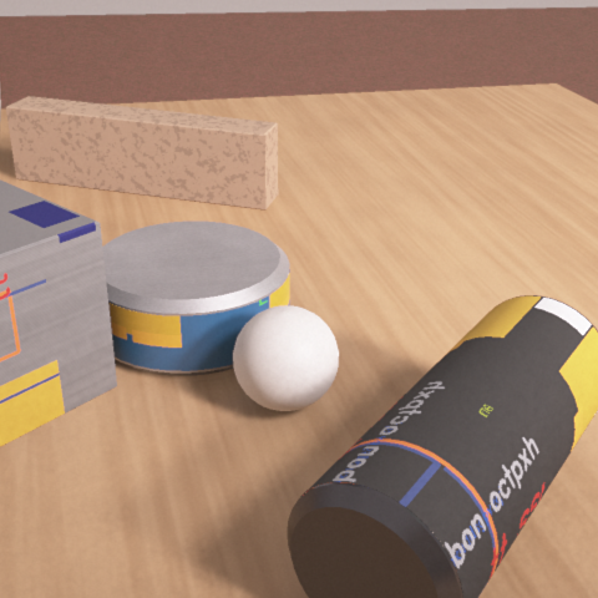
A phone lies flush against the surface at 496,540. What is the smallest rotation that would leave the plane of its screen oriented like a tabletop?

~76 deg

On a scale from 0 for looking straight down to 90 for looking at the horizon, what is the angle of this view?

~62 deg

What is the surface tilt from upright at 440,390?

~73 deg

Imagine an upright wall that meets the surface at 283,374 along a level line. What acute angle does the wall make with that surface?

~15 deg

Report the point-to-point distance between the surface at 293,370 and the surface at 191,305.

~5.3cm

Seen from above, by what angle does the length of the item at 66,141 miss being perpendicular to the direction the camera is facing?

~16 deg

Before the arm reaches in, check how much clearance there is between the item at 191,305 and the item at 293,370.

~0.8cm

